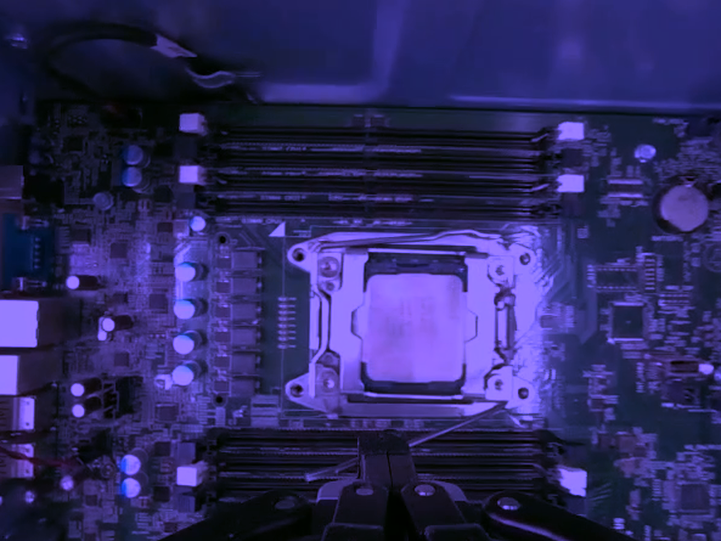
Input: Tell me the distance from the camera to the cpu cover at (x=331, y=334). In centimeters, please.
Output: about 19.4 centimetres
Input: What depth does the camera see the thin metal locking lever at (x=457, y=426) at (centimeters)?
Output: about 20.0 centimetres
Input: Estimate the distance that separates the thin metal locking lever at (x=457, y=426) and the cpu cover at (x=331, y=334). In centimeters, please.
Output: about 6.5 centimetres
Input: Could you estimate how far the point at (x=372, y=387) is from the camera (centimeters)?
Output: about 19.7 centimetres
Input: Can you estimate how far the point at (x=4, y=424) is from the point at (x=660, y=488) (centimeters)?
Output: about 26.6 centimetres
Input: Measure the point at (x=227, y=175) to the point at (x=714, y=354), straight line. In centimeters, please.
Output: about 21.9 centimetres
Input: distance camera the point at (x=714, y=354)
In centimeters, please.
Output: about 20.6 centimetres
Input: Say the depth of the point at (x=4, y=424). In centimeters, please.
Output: about 17.9 centimetres
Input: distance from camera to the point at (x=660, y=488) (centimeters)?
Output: about 20.5 centimetres
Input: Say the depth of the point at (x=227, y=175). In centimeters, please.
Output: about 19.5 centimetres
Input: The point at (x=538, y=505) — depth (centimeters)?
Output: about 10.7 centimetres
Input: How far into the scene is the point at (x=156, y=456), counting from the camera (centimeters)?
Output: about 19.6 centimetres
